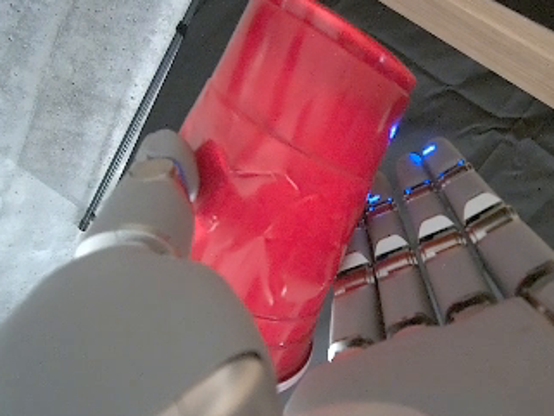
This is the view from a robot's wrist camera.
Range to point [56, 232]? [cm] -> It's about 122.5 cm away.
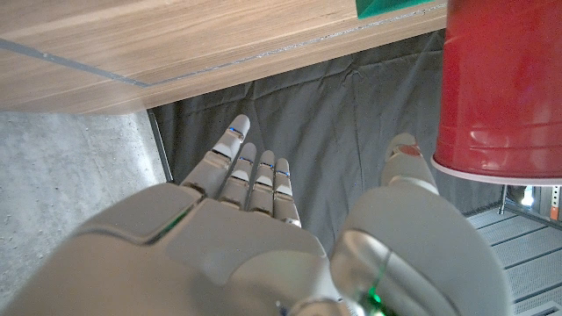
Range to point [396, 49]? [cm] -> It's about 76.9 cm away.
